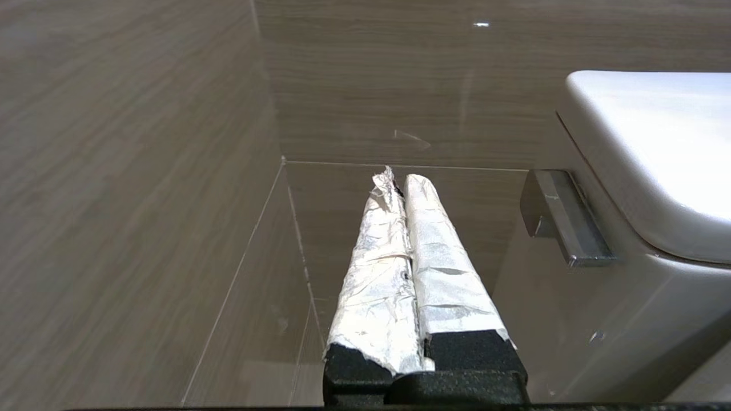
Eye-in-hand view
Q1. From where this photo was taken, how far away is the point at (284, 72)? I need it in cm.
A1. approximately 38.7 centimeters

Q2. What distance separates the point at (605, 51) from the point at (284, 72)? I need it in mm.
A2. approximately 324 millimeters

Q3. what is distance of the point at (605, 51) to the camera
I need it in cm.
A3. approximately 36.3 centimeters

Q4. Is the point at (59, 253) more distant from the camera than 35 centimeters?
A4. no

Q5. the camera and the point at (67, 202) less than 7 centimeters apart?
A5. no

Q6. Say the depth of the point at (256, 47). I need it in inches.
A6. approximately 14.5 inches

